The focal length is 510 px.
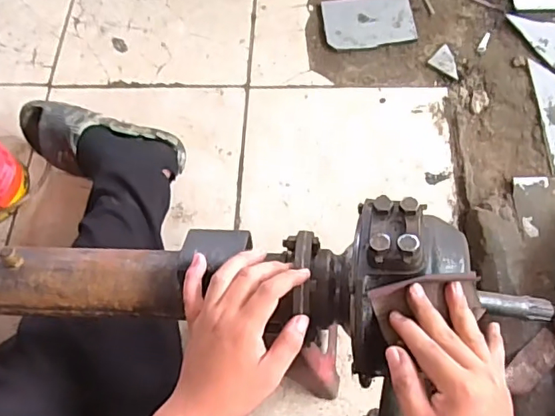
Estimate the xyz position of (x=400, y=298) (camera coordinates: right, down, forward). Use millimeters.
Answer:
(114, 83, 461)

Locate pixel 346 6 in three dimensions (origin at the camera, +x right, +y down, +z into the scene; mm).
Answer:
(150, -429, 1083)

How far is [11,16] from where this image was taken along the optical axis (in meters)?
1.156

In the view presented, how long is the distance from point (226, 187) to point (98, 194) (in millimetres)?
224

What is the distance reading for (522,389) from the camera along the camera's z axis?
0.720 metres

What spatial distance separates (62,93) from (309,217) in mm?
566

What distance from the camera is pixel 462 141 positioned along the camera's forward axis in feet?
3.065

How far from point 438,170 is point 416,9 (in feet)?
1.243

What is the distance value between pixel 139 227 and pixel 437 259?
469 mm

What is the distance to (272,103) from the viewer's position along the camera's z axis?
1.012 metres

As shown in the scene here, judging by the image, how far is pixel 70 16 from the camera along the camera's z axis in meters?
1.138

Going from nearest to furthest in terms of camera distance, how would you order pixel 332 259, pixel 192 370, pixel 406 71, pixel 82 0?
pixel 192 370 < pixel 332 259 < pixel 406 71 < pixel 82 0

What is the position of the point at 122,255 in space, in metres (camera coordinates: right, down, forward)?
(-0.161, 0.051, 0.558)

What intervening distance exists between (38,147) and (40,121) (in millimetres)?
47

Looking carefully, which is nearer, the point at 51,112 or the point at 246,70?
the point at 51,112

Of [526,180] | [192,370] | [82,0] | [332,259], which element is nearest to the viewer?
[192,370]

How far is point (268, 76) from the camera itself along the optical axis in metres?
1.037

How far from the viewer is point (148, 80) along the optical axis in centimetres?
106.2

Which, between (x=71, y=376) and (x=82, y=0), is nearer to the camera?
(x=71, y=376)

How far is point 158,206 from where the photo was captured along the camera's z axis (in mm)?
865

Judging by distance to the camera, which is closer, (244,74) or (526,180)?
(526,180)

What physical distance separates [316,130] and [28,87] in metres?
0.585

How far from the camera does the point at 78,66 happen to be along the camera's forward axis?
42.78 inches
